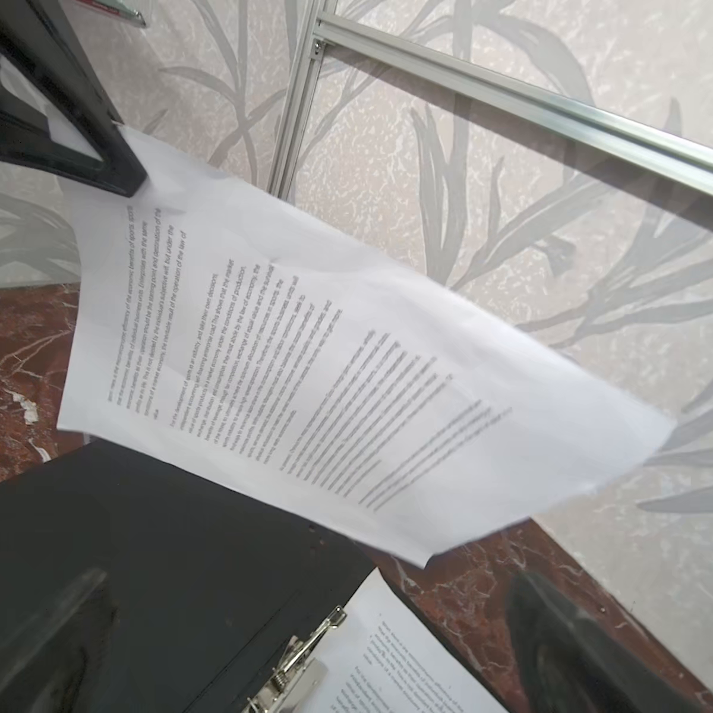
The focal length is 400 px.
The sheet at [274, 360] measures 0.145 m across.
The longest side of the sheet at [274, 360] is approximately 0.252 m.
The camera's distance to the folder comes out to 0.352 m.
